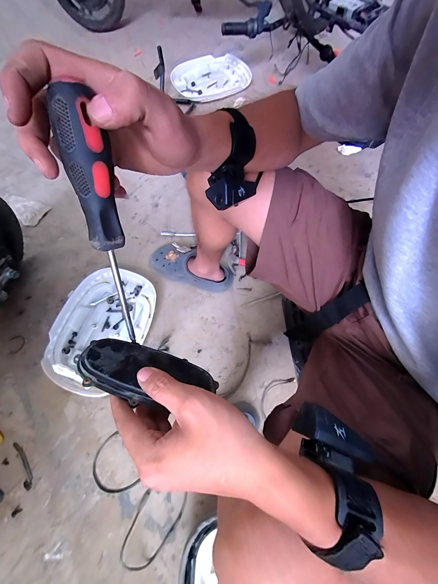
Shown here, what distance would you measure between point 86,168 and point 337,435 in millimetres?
292

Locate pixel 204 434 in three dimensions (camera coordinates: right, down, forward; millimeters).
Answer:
(-10, 98, 160)

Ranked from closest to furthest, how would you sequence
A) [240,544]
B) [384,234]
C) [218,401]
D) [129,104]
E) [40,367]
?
1. [129,104]
2. [218,401]
3. [240,544]
4. [384,234]
5. [40,367]

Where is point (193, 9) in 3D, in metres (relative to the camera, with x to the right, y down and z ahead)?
(-0.148, -1.659, 1.372)

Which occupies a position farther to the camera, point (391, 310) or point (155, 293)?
point (155, 293)

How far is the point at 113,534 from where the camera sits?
1.783 feet

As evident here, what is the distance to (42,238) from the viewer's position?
0.829 m

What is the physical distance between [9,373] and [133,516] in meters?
0.510

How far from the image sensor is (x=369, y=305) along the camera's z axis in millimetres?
339

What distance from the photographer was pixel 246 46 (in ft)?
4.145

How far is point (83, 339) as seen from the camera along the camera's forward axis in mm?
695

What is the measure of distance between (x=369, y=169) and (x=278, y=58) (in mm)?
781

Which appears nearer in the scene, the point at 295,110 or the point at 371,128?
the point at 371,128

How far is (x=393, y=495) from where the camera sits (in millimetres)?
202

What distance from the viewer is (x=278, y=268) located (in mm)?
415

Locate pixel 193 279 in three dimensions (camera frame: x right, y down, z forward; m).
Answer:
(-0.078, -0.037, 0.715)

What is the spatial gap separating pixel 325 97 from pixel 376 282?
24.6 centimetres

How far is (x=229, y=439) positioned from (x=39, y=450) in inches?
28.26

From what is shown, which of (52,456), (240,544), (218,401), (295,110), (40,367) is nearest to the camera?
(218,401)

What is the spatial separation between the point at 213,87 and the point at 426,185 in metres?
1.280

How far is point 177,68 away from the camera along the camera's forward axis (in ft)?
3.592

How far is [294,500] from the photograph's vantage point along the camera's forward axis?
0.156 m

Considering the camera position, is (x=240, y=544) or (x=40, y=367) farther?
(x=40, y=367)
